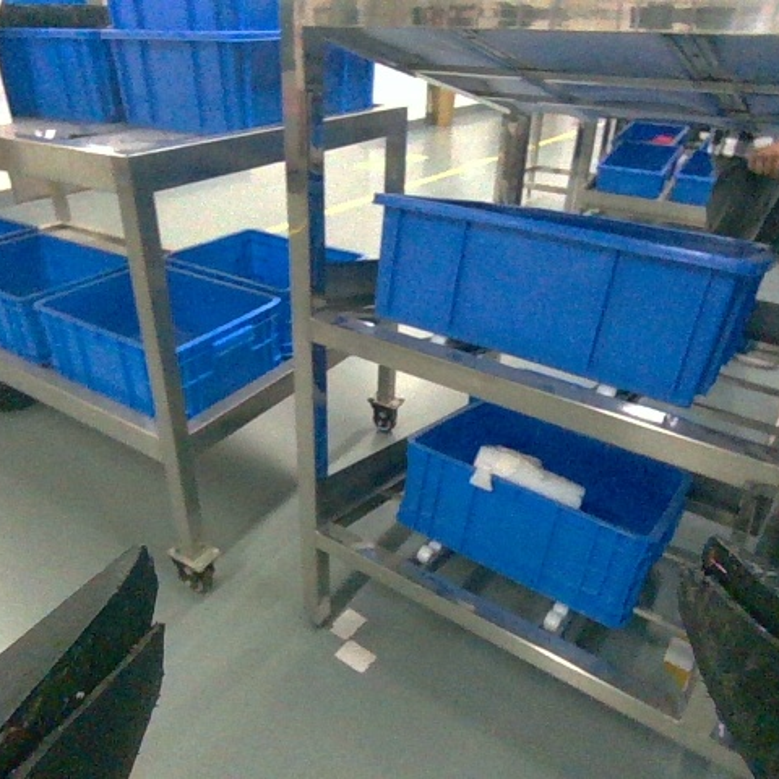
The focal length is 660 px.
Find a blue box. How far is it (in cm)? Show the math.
Position in the image: (588, 559)
Edge pixels: (413, 436), (660, 556)
Size in the image = √((660 − 413)² + (556 − 436)²) = 275 px
Real size ≈ 43.8 cm
Distance from the camera = focal length × real size / size in the image = 660 × 43.8 / 275 = 105.1 cm
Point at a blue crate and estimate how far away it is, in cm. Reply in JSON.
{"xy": [632, 307], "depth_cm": 74.7}
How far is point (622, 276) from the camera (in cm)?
74.2
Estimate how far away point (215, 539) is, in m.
1.523
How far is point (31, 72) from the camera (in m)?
1.374
